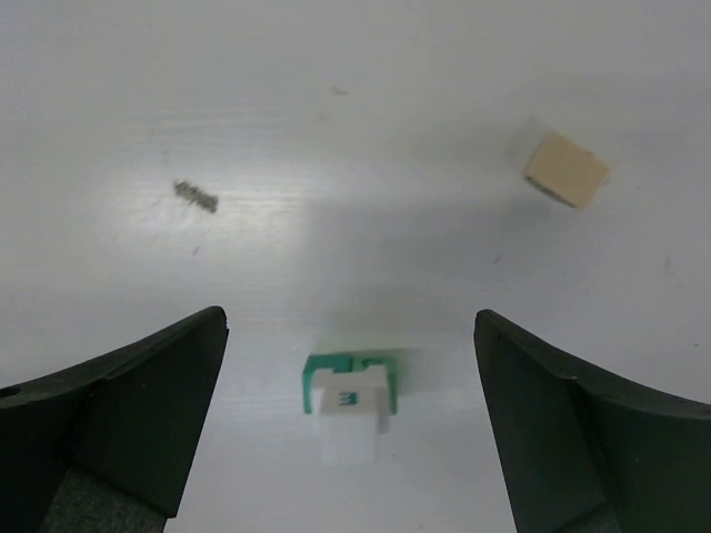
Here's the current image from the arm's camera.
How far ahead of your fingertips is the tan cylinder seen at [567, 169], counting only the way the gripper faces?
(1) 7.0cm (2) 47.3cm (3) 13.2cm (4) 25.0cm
(3) 13.2cm
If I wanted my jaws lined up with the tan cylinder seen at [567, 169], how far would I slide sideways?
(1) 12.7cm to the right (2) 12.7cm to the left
(1) 12.7cm to the right
